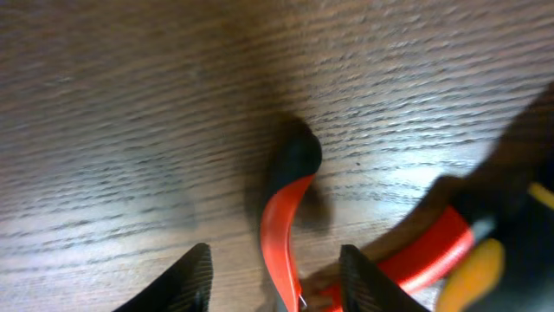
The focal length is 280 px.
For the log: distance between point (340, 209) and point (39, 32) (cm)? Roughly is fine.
roughly 10cm
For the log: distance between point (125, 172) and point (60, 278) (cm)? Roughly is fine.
roughly 7cm
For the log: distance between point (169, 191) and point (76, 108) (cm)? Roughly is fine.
roughly 4cm
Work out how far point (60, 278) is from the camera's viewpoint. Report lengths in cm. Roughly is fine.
Maybe 12cm.
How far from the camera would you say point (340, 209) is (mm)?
That's 99mm.
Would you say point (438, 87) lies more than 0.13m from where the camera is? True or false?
False
